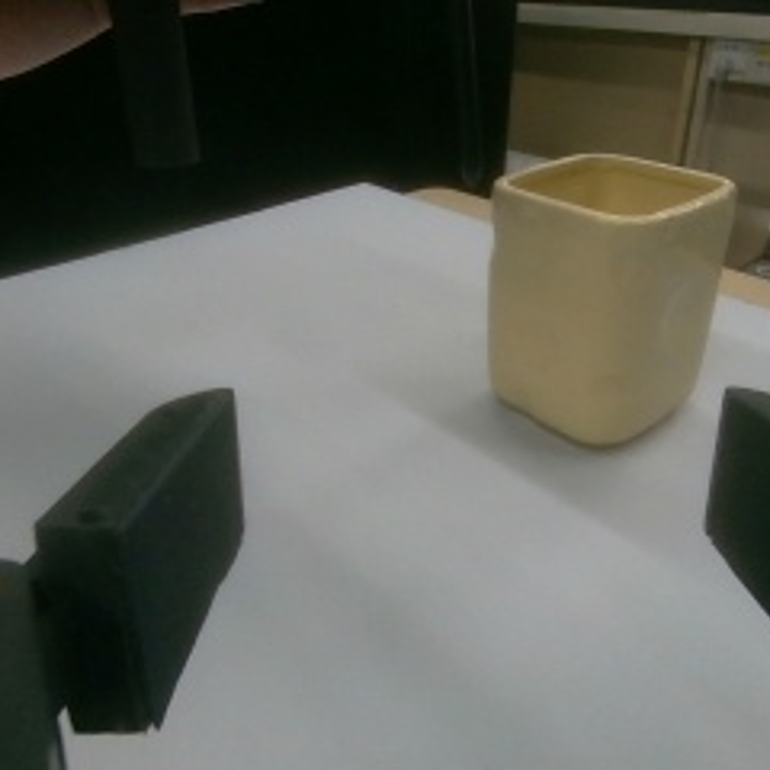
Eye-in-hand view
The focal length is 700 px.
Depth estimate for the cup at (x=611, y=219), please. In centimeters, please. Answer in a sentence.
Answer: The camera is separated from the cup at (x=611, y=219) by 26.2 centimeters.
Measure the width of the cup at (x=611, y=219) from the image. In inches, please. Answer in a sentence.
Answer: In reality, the cup at (x=611, y=219) is 3.8 inches wide.
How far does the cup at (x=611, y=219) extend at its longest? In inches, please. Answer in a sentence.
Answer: Lengthwise, the cup at (x=611, y=219) comes in at around 5.5 inches.
